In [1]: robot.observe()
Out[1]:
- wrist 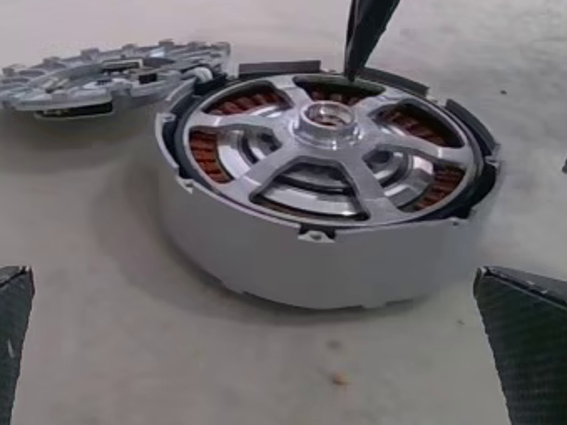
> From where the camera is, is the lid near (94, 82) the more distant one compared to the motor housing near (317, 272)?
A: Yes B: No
A
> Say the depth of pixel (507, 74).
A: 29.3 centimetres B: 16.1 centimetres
A
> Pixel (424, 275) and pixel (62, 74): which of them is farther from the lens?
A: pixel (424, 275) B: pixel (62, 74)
B
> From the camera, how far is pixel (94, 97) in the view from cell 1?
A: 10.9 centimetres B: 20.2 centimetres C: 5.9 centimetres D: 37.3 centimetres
B
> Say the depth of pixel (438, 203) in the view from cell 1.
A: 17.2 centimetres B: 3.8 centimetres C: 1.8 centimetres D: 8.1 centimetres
A
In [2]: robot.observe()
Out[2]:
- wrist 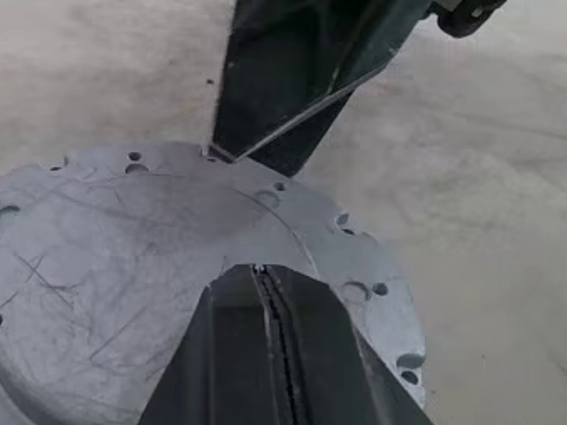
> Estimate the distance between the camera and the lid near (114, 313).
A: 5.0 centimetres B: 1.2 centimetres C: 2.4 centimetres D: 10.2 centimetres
D
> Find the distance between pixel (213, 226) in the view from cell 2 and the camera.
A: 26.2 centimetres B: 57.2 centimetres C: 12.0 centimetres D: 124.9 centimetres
C
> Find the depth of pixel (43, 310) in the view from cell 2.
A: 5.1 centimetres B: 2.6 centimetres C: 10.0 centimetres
C
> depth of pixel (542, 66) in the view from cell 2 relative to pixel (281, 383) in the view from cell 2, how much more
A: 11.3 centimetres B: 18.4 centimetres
B
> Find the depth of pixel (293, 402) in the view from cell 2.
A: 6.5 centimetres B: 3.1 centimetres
A
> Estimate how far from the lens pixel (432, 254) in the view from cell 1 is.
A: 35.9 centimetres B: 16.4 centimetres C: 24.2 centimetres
B
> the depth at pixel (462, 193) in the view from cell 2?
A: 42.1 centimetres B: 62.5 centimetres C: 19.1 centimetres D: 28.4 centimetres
C
